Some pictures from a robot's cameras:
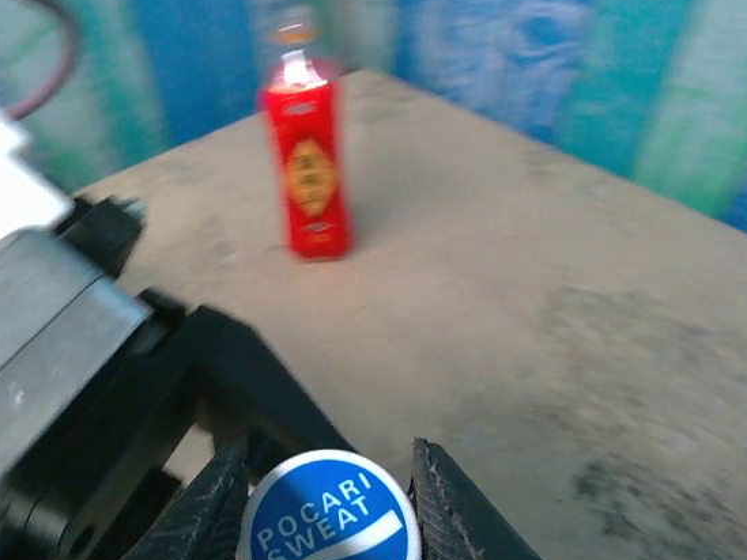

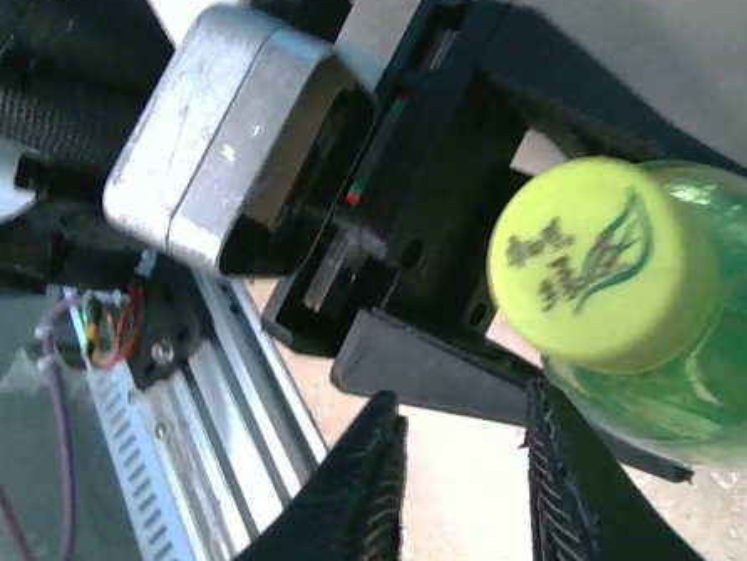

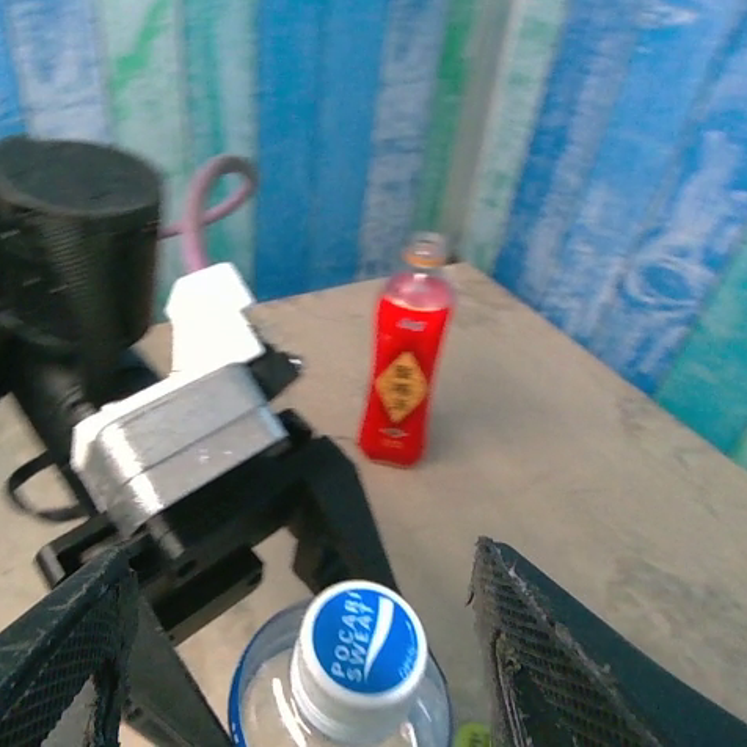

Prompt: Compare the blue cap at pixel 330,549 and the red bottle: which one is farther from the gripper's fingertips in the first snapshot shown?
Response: red bottle

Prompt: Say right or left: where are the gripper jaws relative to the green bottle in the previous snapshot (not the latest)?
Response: left

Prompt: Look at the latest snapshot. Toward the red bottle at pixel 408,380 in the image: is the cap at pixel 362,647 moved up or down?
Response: up

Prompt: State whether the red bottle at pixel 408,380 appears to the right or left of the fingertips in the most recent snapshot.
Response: right

